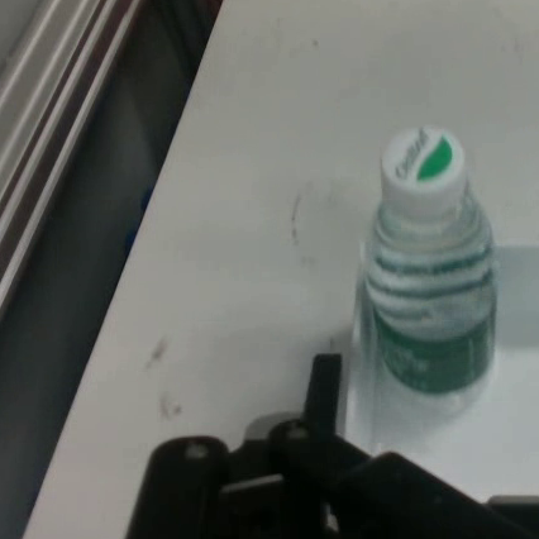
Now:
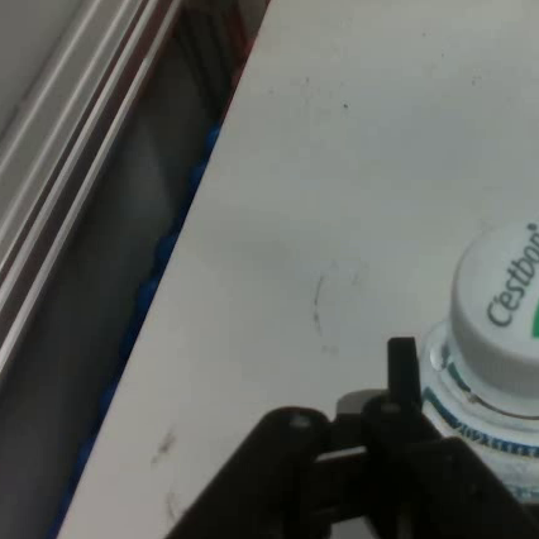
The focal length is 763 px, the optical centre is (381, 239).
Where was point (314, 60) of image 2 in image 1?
[284, 2]
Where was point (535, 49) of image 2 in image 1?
out of view
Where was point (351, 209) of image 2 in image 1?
[323, 135]
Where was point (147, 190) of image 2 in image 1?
[132, 149]
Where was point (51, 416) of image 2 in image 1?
[50, 360]
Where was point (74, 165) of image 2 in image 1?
[60, 114]
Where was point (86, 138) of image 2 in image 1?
[71, 89]
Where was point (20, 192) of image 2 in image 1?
[11, 140]
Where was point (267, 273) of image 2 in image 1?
[247, 196]
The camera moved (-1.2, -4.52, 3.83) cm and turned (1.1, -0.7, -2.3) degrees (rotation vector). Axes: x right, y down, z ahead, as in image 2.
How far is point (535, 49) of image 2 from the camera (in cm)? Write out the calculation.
Match in image 1: out of view, so can't triangulate
Depth ≈ 59.1 cm
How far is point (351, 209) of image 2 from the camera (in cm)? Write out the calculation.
Match in image 1: (323, 135)
Lens distortion: small
Without the rotation = (323, 135) rotated by (-1.1, 0.7, 2.3) degrees = (336, 148)
Disparity in y = 148 - 209 = -61 px
Pixels from centre = 148 - 239 = -91 px
Depth = (focal length × move down - pixels from centre × move ahead) / disparity = (763 × (-4.52) - (-91) × 3.83) / (-61) = (-3448.76 - (-348.53)) / (-61) = -3100.23 / (-61) = 50.8 cm
